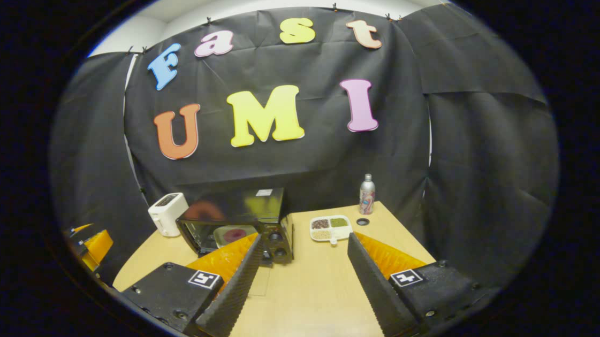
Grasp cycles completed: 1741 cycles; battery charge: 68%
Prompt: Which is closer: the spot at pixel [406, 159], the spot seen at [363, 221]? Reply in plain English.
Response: The nearer to the camera, of the spot at pixel [406, 159] and the spot seen at [363, 221], is the spot seen at [363, 221].

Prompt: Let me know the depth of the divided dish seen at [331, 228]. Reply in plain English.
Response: The camera is separated from the divided dish seen at [331, 228] by 59.5 cm.

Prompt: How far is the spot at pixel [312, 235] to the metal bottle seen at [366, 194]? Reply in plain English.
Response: The spot at pixel [312, 235] and the metal bottle seen at [366, 194] sit about 28.1 cm from each other.

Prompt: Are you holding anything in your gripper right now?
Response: No, my gripper is open and there is nothing between its fingers.

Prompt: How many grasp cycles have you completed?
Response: 1741 cycles

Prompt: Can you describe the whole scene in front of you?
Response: I see a light wooden table with a black oven, a white object beside it, a divided dish with food in it and a bottle. Behind the table hangs a black curtain with big colourful letters reading "Fast UMI". My open gripper's fingers reach in from the bottom of the view.

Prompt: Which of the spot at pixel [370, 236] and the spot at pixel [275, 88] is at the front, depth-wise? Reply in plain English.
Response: Between the spot at pixel [370, 236] and the spot at pixel [275, 88], the lens is nearest to the spot at pixel [370, 236].

